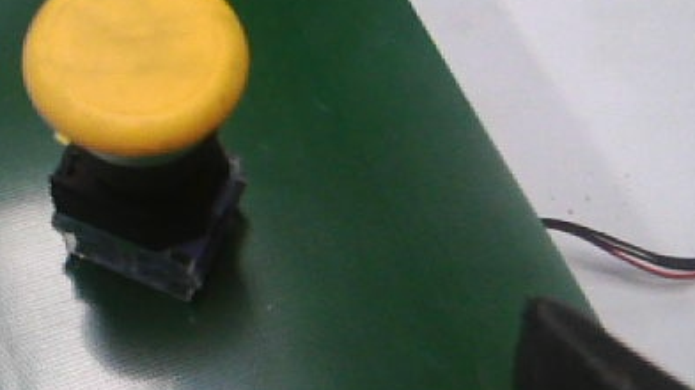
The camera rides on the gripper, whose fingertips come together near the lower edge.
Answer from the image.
<question>Relative to where the hand is now, is the yellow button at pixel <139, 114> left or right?</question>
<answer>left</answer>
<question>how far do I still have to push forward to be even with the yellow button at pixel <139, 114>
I need it in inches. Roughly is fine.</question>
<answer>1</answer>
